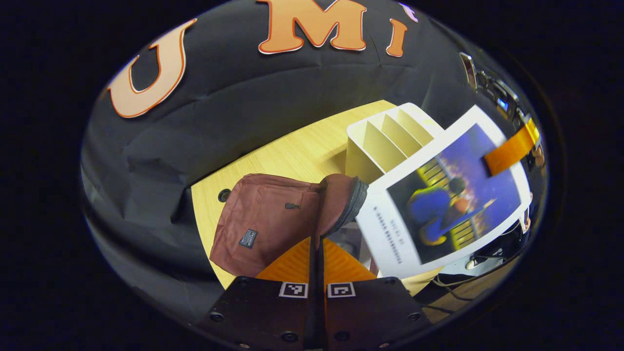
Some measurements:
* **the table @ (297, 151) depth:** 59.0 cm
* **d(the table @ (297, 151), the open schoolbag @ (263, 220)):** 34.3 cm
* **sensor-to-point at (238, 87) distance:** 32.0 cm
* **the open schoolbag @ (263, 220) range from camera:** 34.0 cm
* **the point at (240, 79) ↔ the point at (262, 170) distance:** 36.3 cm
